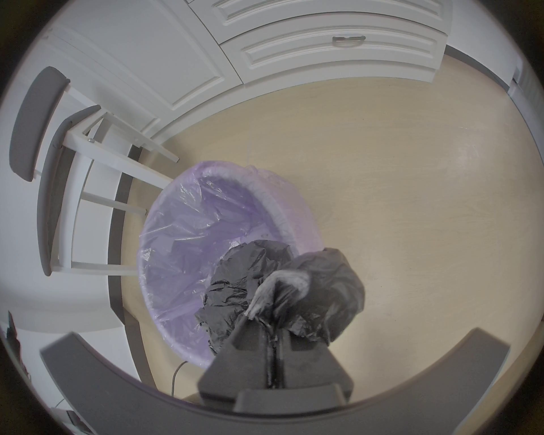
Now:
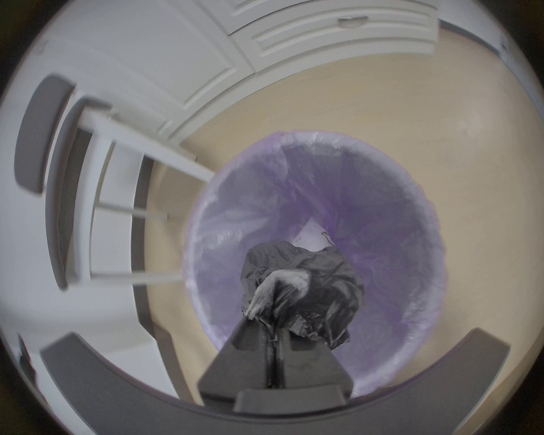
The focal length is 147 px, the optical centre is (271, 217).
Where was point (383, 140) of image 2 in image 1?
[348, 173]
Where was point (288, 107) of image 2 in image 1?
[267, 125]
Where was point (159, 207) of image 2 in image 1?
[139, 201]
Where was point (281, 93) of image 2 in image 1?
[264, 108]
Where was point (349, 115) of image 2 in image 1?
[321, 143]
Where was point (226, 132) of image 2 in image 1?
[208, 140]
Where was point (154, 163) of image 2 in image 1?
[141, 155]
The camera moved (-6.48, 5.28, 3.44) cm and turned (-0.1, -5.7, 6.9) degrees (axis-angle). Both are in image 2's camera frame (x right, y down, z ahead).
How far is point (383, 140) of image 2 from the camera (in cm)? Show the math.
Same point in image 1: (348, 173)
Lens distortion: too large to triangulate
Depth ≈ 28.1 cm
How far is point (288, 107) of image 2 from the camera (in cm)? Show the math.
Same point in image 1: (267, 125)
Lens distortion: too large to triangulate
Depth ≈ 42.3 cm
